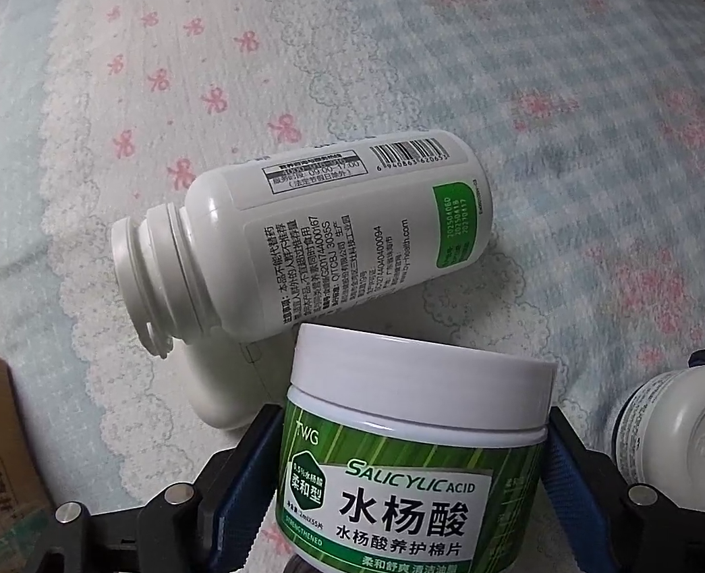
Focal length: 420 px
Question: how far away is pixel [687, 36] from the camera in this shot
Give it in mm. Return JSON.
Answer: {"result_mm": 170}

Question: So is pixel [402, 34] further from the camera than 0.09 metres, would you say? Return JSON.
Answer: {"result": true}

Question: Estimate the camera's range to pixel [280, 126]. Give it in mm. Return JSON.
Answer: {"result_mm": 165}

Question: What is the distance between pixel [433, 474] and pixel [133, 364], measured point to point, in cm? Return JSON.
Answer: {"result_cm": 13.1}

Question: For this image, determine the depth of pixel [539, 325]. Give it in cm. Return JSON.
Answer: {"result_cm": 14.2}

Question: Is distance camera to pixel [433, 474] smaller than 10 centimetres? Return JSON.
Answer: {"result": true}

